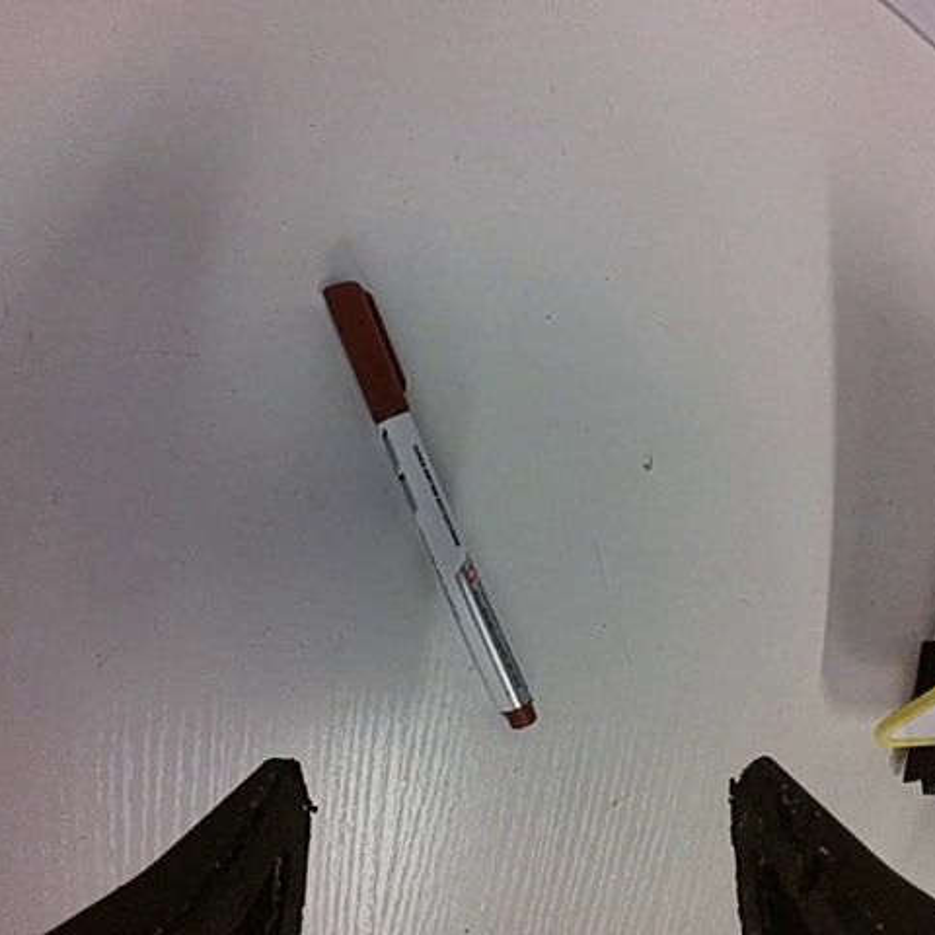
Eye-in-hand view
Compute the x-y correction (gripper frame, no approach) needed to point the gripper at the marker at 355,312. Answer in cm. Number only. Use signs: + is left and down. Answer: [5.1, -4.5]
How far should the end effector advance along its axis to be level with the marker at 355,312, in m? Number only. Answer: 0.122
